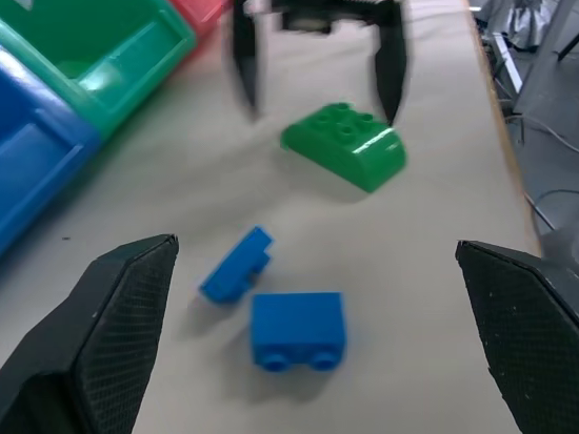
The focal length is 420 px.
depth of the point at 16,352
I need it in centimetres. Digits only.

5.8

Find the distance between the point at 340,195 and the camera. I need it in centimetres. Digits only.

20.8

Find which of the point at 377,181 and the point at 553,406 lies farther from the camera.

point at 377,181

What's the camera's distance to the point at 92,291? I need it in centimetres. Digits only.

6.9

